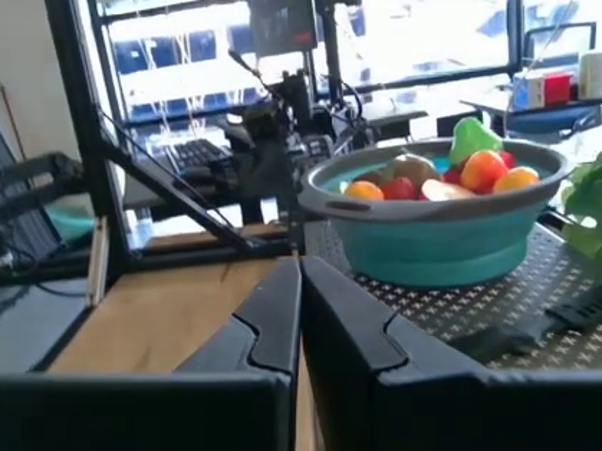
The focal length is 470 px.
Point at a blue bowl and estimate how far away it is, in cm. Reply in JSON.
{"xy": [418, 243], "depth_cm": 30.1}
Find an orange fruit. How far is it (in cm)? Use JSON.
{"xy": [361, 190], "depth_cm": 32.1}
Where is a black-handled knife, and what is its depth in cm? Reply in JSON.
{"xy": [502, 341], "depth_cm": 25.4}
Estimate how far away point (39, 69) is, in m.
3.293
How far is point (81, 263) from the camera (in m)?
0.844
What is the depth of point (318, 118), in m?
0.706
